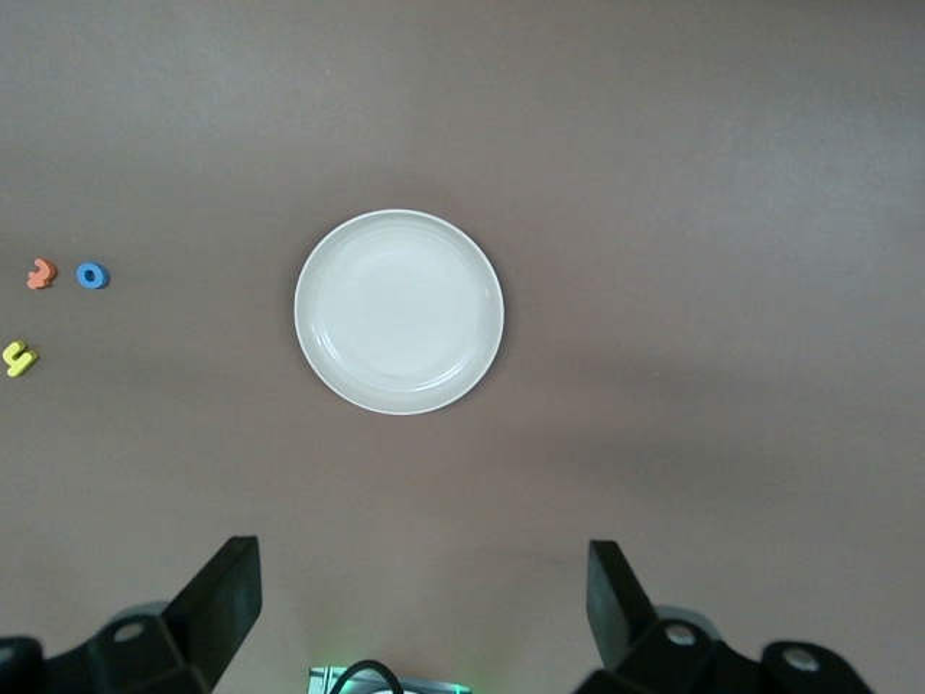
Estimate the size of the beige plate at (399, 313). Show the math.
Physical size: about 19.9 cm
Edges: (294, 312), (503, 312)
Size in pixels = 503 - 294 = 209 px
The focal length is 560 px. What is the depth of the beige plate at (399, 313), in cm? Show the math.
Depth = focal length * physical size / size in pixels = 560 * 19.9 / 209 = 53.3 cm
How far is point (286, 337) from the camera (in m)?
0.563
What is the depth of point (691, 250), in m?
0.543
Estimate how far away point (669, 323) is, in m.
0.561
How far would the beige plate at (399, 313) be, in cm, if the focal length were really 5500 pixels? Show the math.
Depth = focal length * physical size / size in pixels = 5500 * 19.9 / 209 = 523.7 cm
